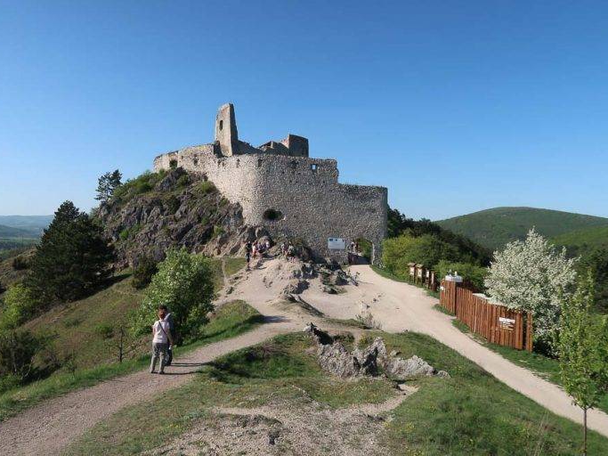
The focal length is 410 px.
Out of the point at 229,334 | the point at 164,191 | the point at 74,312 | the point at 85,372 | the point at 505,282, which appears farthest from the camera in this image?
the point at 164,191

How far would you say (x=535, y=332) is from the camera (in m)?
16.9

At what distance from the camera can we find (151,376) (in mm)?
11204

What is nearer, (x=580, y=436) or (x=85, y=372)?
(x=580, y=436)

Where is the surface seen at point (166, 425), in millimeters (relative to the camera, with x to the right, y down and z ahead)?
(-2601, 3715, 7794)

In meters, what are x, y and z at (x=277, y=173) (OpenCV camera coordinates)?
(-2.34, -4.78, 36.18)

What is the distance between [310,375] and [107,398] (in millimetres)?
5468

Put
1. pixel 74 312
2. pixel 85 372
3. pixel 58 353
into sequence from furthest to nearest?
pixel 74 312, pixel 58 353, pixel 85 372

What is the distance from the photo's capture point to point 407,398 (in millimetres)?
9896

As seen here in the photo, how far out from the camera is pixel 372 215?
37816 millimetres

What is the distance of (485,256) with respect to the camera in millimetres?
55791

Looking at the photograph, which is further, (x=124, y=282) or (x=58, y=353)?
(x=124, y=282)

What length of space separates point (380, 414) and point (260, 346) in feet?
19.0

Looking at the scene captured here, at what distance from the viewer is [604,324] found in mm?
8173

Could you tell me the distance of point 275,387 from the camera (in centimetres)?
997

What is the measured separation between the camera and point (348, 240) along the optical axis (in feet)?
122

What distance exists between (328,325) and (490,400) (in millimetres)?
8143

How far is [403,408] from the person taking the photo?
9090 mm

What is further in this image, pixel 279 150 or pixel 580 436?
pixel 279 150

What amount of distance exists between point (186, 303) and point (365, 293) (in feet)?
41.8

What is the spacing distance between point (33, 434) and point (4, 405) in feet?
6.51

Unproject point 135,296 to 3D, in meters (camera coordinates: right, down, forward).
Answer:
(-12.25, 4.96, 30.09)

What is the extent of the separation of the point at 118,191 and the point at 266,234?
26.0m
